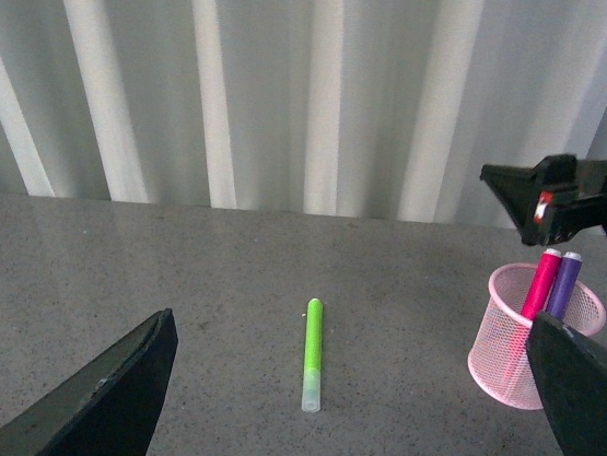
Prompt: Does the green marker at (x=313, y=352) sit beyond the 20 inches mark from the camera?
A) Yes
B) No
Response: B

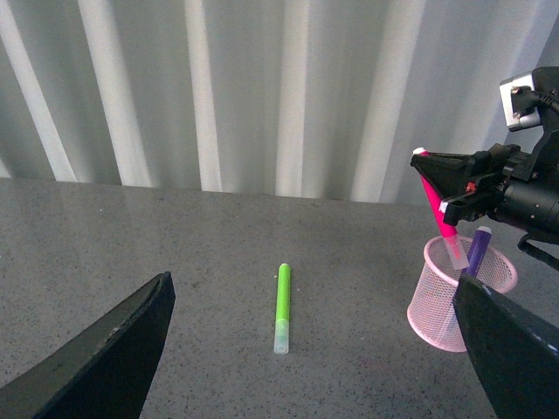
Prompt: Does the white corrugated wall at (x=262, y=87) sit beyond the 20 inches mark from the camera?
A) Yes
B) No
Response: A

